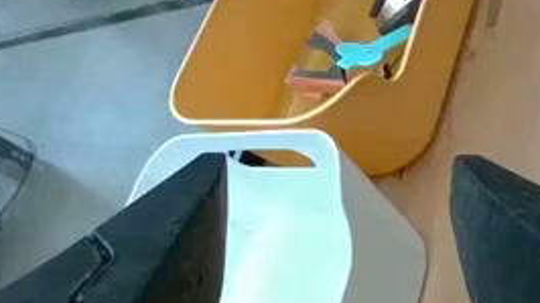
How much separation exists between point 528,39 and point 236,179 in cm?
16.9

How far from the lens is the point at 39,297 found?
0.063m

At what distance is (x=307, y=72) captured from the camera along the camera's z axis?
40.5 cm

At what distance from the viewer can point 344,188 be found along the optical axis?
0.261 metres

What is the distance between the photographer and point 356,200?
0.875 feet

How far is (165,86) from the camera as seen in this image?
8.118 ft

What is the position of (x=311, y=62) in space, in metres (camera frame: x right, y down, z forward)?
(0.027, -0.058, 0.423)

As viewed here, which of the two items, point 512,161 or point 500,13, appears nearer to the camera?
point 512,161

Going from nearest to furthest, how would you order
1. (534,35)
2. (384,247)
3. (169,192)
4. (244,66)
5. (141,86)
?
(169,192) → (384,247) → (534,35) → (244,66) → (141,86)

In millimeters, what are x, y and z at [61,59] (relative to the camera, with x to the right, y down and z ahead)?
(-1079, -478, 3397)

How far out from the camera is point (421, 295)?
0.301m

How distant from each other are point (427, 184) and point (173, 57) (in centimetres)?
229.3

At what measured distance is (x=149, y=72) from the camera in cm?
263.8

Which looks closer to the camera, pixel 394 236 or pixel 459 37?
pixel 394 236

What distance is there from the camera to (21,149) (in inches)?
119.86

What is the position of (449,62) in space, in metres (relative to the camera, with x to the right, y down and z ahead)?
(0.094, -0.047, 0.339)

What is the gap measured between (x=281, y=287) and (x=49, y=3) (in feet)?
13.093

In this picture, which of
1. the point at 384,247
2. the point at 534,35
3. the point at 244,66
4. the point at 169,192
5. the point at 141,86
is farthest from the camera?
the point at 141,86

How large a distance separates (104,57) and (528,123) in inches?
114.55

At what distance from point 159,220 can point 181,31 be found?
8.564 ft

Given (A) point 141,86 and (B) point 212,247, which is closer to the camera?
(B) point 212,247

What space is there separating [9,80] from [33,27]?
375mm

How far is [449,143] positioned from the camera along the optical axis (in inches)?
13.03
